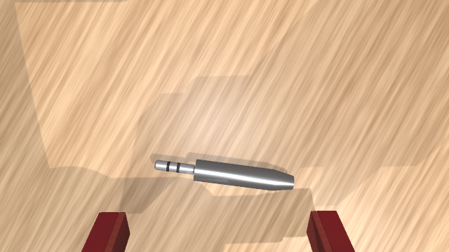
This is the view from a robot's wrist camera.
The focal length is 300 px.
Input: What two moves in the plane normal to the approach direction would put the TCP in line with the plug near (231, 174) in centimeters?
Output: right by 0.4 cm / up by 1.4 cm
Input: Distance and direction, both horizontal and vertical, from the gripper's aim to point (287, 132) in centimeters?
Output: right by 2.6 cm / up by 2.2 cm
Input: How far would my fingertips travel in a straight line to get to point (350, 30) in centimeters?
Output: roughly 8.4 cm
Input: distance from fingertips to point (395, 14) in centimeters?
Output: roughly 9.9 cm
